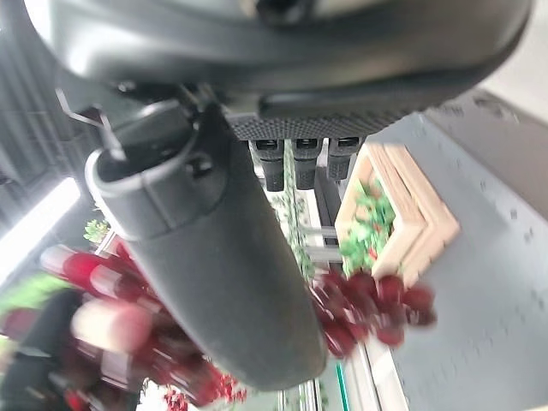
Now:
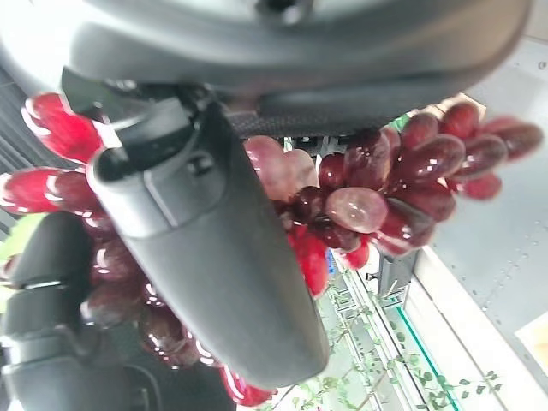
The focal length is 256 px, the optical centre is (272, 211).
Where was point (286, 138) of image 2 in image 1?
on the gripper
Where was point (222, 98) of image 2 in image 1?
on the gripper
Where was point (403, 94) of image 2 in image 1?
on the gripper
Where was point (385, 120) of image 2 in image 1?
on the gripper
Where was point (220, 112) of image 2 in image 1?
on the gripper
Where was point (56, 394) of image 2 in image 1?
out of view
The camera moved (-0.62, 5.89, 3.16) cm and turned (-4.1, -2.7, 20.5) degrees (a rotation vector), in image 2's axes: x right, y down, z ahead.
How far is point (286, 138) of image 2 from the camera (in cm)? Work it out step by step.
Same point in image 1: it moves with the camera, so can't triangulate
Estimated depth ≈ 10.5 cm
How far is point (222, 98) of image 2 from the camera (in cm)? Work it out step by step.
Same point in image 1: it moves with the camera, so can't triangulate
Estimated depth ≈ 6.1 cm
